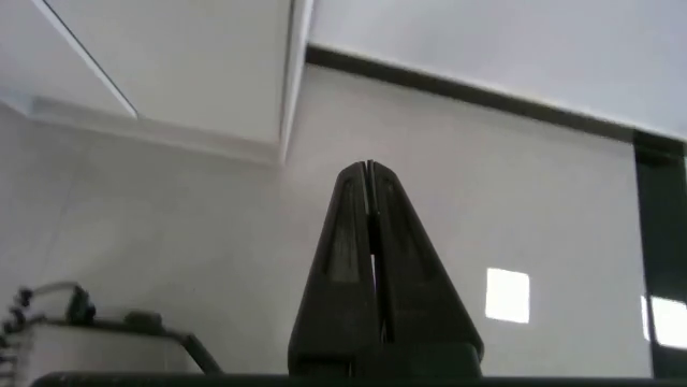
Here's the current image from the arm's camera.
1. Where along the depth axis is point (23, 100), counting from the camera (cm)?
It's 73.9 centimetres away.
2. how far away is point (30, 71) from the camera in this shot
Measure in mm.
Around 588 millimetres.
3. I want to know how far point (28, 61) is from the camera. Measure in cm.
It's roughly 55.9 centimetres from the lens.
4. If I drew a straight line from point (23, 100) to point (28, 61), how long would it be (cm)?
It's about 24.9 centimetres.
